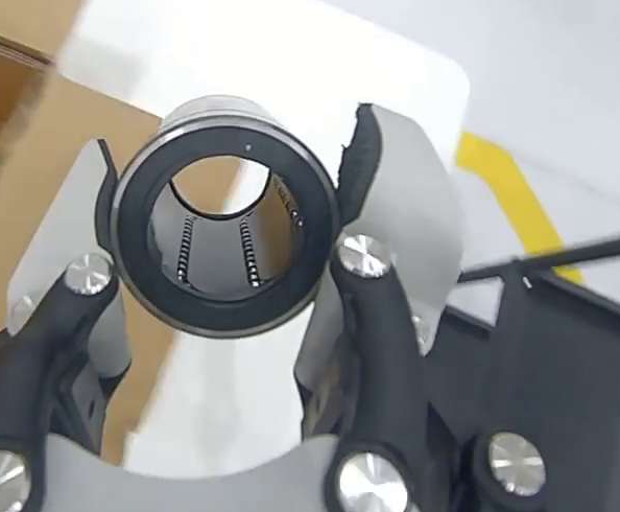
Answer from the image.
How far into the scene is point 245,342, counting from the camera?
roughly 42.4 cm
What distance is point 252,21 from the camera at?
roughly 45.5 cm
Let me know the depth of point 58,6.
roughly 24.1 cm
